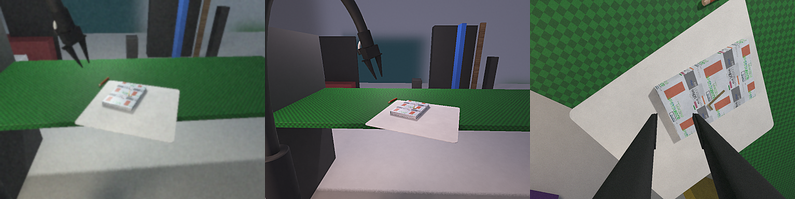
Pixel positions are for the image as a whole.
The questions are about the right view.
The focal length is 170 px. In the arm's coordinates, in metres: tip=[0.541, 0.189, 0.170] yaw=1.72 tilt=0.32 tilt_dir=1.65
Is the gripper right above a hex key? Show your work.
Hex key: pixel (714, 99)
Where the gripper would land: (636, 66)
Error right in the image ≈ 0.163 m
Error up in the image ≈ -0.083 m
Image right, in the arm's axes = (cos(yaw), sin(yaw)) = (cos(1.72), sin(1.72)) = (-0.149, 0.989)
Image up, in the arm's axes = (-sin(yaw), cos(yaw)) = (-0.989, -0.149)
Move = error right × image right + error up × image up = 0.163 × (-0.149, 0.989) + (-0.083) × (-0.989, -0.149) = (0.058, 0.174) m
New position = tip + move = (0.541, 0.189) + (0.058, 0.174) = (0.599, 0.363) m
Length of the move = √(0.058² + 0.174²) = 0.183 m
Lined up (within 0.02 m)? 0.183 ≥ 0.02, so no
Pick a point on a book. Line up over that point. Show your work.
Book: pixel (707, 86)
Where the gripper would land: (636, 66)
Error right in the image ≈ 0.144 m
Error up in the image ≈ -0.051 m
Image right, in the arm's axes = (cos(yaw), sin(yaw)) = (cos(1.72), sin(1.72)) = (-0.149, 0.989)
Image up, in the arm's axes = (-sin(yaw), cos(yaw)) = (-0.989, -0.149)
Move = error right × image right + error up × image up = 0.144 × (-0.149, 0.989) + (-0.051) × (-0.989, -0.149) = (0.029, 0.150) m
New position = tip + move = (0.541, 0.189) + (0.029, 0.150) = (0.570, 0.339) m
Length of the move = √(0.029² + 0.150²) = 0.153 m
Lined up to begin with (within 0.02 m)? 0.153 ≥ 0.02, so no
